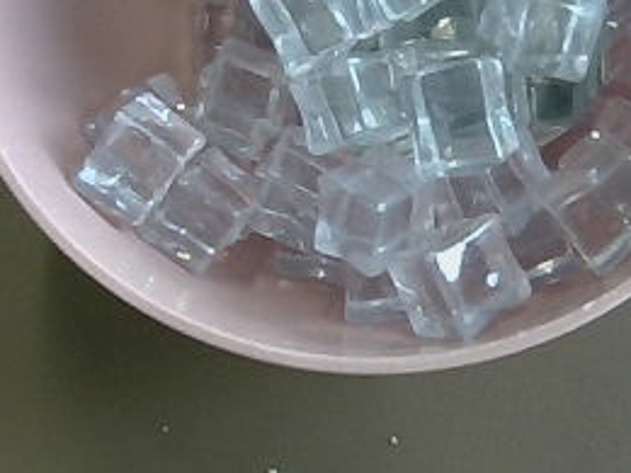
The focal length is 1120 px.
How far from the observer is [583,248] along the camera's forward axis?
26.4 centimetres

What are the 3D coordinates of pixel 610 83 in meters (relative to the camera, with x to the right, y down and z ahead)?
(0.078, -0.040, 0.292)

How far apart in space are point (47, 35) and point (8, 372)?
111 millimetres

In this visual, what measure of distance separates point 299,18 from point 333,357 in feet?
0.266

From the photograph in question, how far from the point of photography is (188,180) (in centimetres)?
28.8

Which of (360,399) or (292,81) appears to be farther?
(360,399)

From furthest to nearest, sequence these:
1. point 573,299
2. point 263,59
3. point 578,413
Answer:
point 578,413 > point 263,59 > point 573,299

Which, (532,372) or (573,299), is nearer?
(573,299)

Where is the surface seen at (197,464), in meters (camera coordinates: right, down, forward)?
(-0.035, 0.069, 0.340)

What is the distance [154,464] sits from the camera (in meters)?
0.342

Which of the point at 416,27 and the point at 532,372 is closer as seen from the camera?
the point at 416,27

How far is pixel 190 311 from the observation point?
253mm

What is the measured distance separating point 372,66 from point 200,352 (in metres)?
0.122

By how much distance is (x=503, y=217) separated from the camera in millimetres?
266

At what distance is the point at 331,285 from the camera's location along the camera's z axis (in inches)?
11.98

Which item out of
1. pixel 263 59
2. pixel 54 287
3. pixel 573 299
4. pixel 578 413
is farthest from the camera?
pixel 54 287

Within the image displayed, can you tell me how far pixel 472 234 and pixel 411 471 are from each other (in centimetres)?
10.0

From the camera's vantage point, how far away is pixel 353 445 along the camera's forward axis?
0.335 meters

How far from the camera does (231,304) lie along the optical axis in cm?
27.9

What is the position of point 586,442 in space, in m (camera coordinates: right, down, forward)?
(0.080, 0.061, 0.327)

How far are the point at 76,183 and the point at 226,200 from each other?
0.037 metres

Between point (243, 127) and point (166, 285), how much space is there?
53mm

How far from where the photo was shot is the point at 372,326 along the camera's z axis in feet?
0.930
